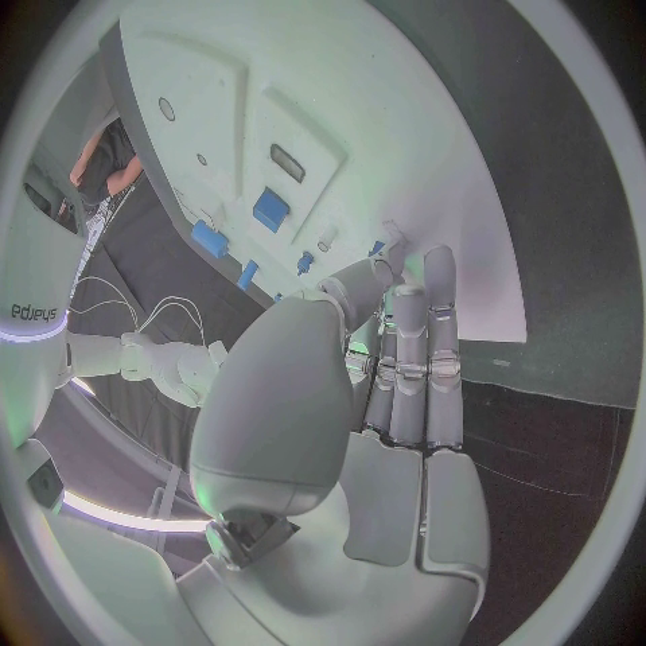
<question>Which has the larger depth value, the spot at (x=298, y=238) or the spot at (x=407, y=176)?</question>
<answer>The spot at (x=298, y=238).</answer>
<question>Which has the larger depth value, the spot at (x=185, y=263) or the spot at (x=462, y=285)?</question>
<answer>The spot at (x=185, y=263).</answer>
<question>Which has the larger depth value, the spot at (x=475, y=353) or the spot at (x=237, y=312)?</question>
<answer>The spot at (x=237, y=312).</answer>
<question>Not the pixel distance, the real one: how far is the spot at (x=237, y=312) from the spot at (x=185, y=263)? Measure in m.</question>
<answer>0.480 metres.</answer>
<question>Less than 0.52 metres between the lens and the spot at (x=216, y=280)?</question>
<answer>No.</answer>
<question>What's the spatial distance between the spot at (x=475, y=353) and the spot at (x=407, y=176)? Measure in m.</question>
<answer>0.180 metres.</answer>
